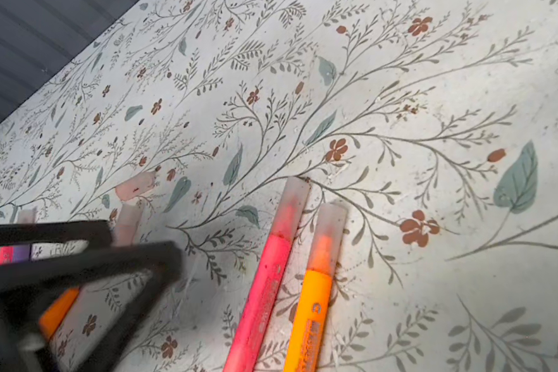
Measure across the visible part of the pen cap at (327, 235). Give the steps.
Physical size ≈ 3.6 cm
Endpoints: (319, 271), (335, 202)
Apparent size = √((335 − 319)² + (271 − 202)²) = 71 px
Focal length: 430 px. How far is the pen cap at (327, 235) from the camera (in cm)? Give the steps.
Depth = focal length × physical size / apparent size = 430 × 3.6 / 71 = 21.8 cm
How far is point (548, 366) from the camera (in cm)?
15.8
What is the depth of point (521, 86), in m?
0.210
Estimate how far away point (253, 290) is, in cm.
24.2
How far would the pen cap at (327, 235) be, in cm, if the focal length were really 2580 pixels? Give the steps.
Depth = focal length × physical size / apparent size = 2580 × 3.6 / 71 = 130.8 cm
